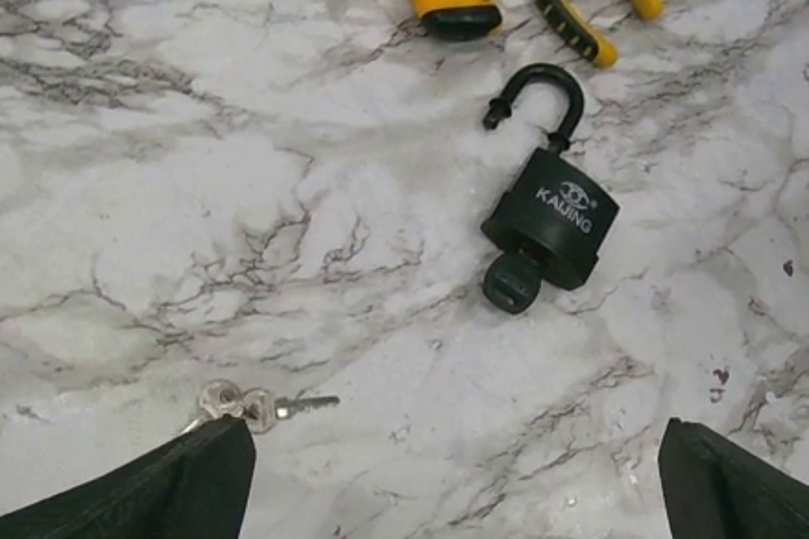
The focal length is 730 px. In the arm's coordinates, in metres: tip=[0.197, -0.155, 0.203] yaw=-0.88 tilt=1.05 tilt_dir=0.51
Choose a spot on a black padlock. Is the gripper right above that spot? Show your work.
Black padlock: at (549, 222)
Going straight down, the gripper lands at: (343, 449)
Error right in the image ≈ 0.089 m
Error up in the image ≈ 0.106 m
Image right, in the arm's axes = (cos(yaw), sin(yaw)) = (cos(-0.88), sin(-0.88)) = (0.637, -0.771)
Image up, in the arm's axes = (-sin(yaw), cos(yaw)) = (0.771, 0.637)
Move = error right × image right + error up × image up = 0.089 × (0.637, -0.771) + 0.106 × (0.771, 0.637) = (0.138, -0.001) m
Goal = tip + move = (0.197, -0.155) + (0.138, -0.001) = (0.335, -0.156) m
Length of the move = √(0.138² + (-0.001)²) = 0.138 m
Lined up (within 0.02 m)? 0.138 ≥ 0.02, so no
